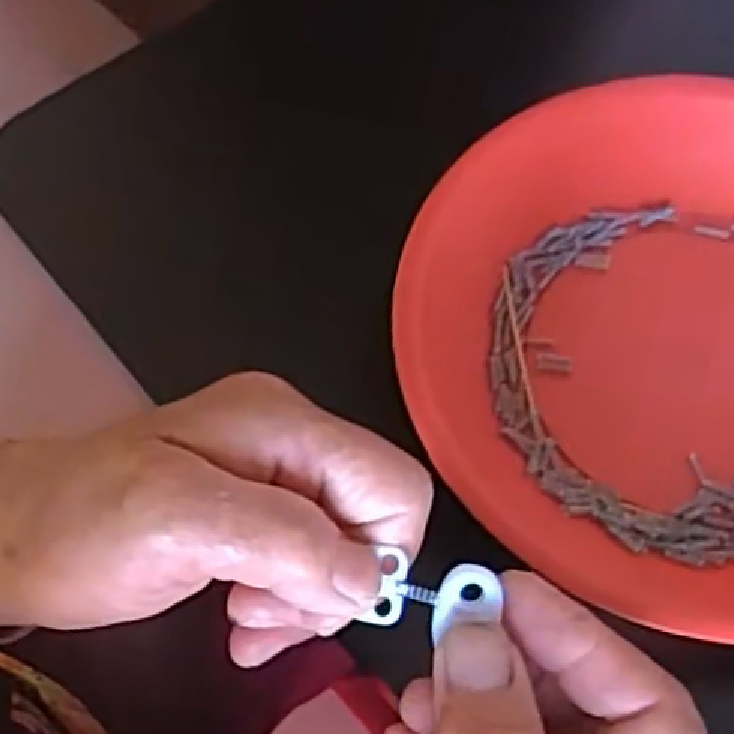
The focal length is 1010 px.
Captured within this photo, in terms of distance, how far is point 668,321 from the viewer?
0.358 meters

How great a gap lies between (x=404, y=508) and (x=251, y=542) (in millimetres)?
41

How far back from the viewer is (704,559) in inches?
12.26

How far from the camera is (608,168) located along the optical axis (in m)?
0.378

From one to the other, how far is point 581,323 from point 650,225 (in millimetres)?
49

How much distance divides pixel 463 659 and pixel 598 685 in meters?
0.030

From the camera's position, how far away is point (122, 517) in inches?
8.17

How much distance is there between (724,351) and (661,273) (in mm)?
35

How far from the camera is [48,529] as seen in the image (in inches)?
8.50

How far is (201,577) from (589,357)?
17.9cm

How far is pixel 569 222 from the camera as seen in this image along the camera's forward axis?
37.2cm

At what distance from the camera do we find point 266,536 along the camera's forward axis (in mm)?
213

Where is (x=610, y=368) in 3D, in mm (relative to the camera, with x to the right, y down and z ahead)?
(80, 2, 348)

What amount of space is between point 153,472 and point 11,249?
1.406m

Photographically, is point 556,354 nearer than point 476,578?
No

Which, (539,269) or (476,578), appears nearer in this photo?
(476,578)

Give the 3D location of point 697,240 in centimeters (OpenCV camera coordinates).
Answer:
(11.4, -4.1, 37.7)

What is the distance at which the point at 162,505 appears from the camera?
0.207 metres

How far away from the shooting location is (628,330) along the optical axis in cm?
35.5

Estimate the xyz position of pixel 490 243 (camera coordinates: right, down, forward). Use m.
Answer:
(0.040, -0.039, 0.358)
